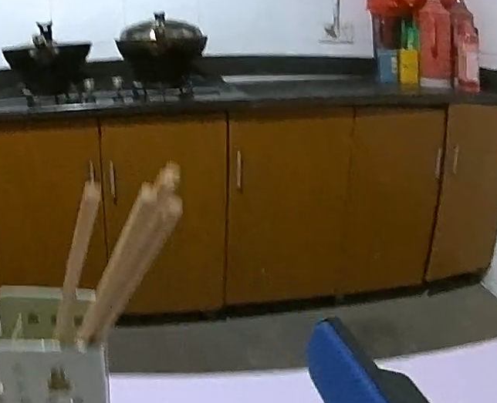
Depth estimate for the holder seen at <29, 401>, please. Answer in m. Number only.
0.28
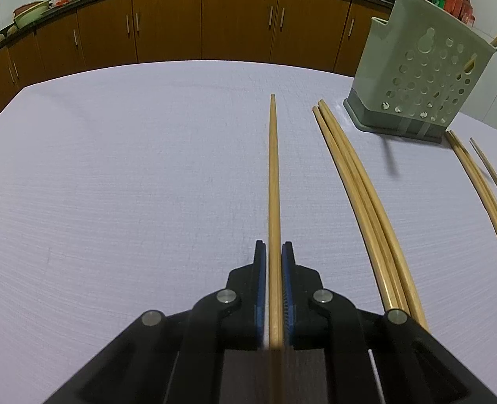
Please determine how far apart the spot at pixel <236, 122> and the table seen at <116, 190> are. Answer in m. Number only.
0.12
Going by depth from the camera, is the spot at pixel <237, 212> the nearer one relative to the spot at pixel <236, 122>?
Yes.
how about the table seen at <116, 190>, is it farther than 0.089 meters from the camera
Yes.
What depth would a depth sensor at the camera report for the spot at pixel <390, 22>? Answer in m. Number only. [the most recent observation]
0.13
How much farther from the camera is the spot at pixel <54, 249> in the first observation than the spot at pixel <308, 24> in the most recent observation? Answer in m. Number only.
0.43
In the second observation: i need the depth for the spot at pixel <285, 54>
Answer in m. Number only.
1.14
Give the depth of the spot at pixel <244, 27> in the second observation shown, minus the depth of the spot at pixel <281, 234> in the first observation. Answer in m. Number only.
-0.56
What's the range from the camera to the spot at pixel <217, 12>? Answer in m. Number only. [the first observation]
1.84
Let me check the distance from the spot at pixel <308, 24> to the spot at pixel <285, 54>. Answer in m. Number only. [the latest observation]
0.22
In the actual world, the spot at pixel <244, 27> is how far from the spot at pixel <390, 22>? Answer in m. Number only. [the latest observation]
1.16
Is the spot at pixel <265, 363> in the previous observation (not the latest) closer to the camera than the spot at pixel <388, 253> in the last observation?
No.
